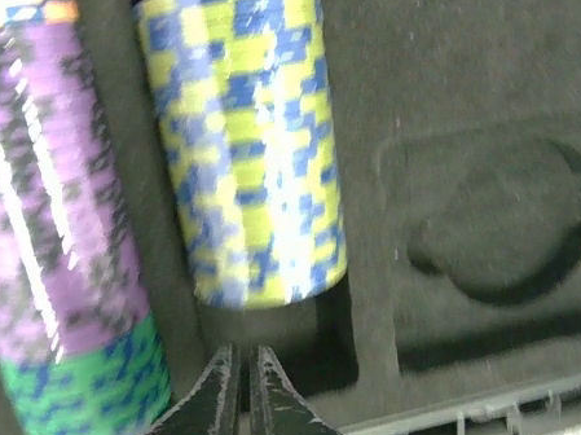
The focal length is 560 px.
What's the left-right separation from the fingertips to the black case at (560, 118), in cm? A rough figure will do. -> right by 9
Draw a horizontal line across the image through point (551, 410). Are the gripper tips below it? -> no
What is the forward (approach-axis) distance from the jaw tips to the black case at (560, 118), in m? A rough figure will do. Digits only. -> 0.05
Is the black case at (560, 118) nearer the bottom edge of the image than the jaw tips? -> no
